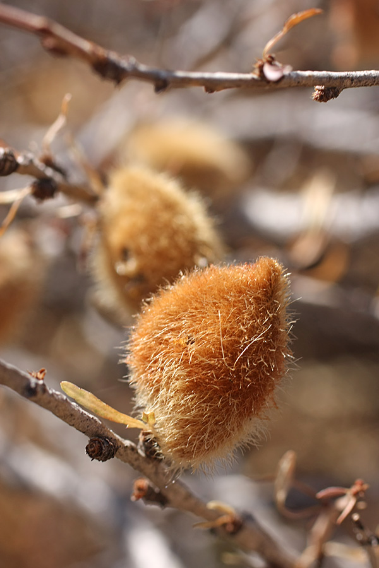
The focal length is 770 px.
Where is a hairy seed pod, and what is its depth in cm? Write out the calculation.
Location: (211, 359)
Opposite edges: (175, 465), (245, 264)
Size in pixels = sqrt((245 - 175)^2 + (465 - 264)^2) = 213 px
Actual size: about 1.4 cm
Distance from the camera = focal length * actual size / size in pixels = 770 * 1.4 / 213 = 5.1 cm
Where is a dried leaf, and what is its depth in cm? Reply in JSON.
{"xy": [100, 406], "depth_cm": 5.2}
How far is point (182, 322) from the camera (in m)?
0.052
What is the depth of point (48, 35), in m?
0.070
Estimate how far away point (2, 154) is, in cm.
6.2
